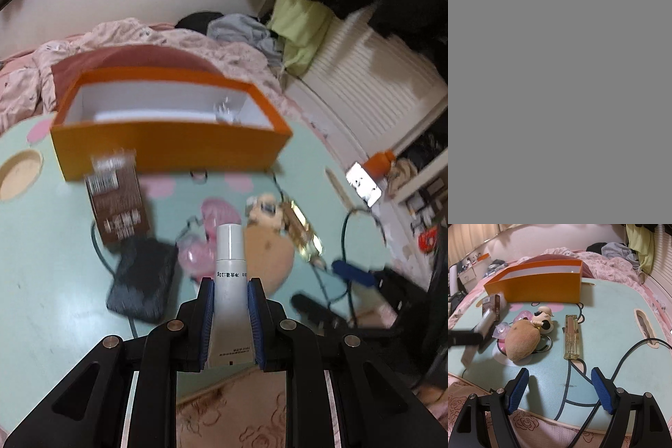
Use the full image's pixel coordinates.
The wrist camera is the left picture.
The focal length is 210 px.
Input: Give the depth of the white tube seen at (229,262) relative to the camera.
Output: approx. 117 millimeters
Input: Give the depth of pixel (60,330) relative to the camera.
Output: approx. 106 millimeters
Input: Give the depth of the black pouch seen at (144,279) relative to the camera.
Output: approx. 125 millimeters
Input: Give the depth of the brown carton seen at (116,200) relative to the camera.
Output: approx. 137 millimeters
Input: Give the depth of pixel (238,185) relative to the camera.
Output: approx. 233 millimeters
